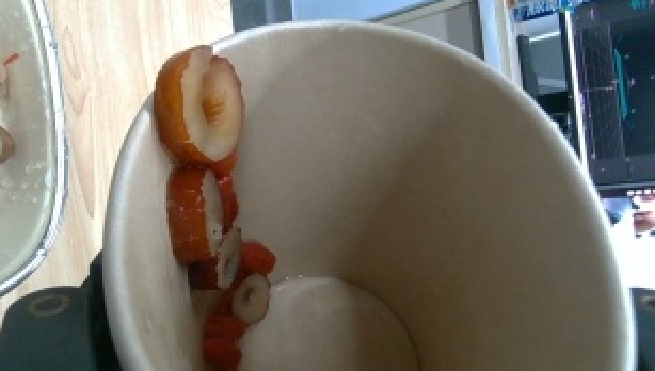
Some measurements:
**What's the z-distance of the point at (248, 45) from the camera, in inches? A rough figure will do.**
About 3 in.

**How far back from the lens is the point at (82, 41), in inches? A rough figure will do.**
About 12 in.

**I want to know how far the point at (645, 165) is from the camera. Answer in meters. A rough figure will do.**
About 1.54 m.

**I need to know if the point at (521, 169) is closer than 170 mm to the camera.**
Yes.

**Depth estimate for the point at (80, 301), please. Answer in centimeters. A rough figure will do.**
About 7 cm.

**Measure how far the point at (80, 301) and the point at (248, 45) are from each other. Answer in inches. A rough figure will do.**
About 2 in.

